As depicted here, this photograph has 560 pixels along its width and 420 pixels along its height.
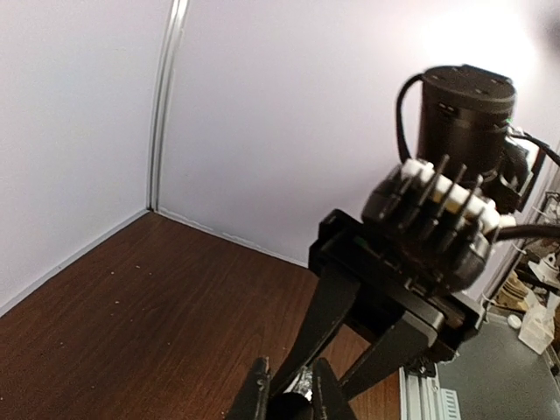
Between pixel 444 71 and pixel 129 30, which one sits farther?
pixel 129 30

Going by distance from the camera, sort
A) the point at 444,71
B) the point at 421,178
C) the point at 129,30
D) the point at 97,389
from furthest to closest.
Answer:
the point at 129,30, the point at 97,389, the point at 444,71, the point at 421,178

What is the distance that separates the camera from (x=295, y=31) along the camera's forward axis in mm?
572

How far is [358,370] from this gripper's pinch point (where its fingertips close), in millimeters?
39

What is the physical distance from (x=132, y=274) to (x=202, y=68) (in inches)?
20.24

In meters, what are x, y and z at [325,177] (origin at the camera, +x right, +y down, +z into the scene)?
(0.089, -0.098, 0.683)

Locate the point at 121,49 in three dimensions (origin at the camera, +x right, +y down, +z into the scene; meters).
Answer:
(-0.365, -0.371, 0.502)

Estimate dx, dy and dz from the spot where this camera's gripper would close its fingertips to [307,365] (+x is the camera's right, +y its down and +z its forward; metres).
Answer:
(0.008, 0.013, 0.030)

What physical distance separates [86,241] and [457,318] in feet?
2.399

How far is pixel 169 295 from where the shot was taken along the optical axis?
53.1 cm

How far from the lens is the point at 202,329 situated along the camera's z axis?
18.99 inches

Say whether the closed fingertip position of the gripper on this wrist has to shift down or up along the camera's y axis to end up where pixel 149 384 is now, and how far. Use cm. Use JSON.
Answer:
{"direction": "down", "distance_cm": 19.1}

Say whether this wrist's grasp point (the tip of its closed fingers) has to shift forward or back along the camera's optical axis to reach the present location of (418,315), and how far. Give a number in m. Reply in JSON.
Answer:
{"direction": "forward", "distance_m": 0.025}

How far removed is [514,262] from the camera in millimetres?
626

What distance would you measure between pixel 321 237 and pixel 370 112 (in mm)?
534

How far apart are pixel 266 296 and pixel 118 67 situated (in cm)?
59.9

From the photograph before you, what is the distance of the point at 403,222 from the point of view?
0.219ft

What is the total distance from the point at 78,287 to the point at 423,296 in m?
0.591

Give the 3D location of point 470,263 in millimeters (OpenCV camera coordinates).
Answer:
(44, 11, 61)

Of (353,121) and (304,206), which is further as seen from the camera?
(304,206)

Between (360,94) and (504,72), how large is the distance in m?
0.353

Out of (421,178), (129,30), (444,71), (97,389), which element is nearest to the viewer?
(421,178)

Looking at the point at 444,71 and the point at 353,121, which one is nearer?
the point at 444,71

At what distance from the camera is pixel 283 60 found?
60.5 cm

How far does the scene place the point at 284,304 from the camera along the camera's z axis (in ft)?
1.939

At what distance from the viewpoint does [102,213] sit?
63.2cm

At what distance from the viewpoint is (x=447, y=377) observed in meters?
0.476
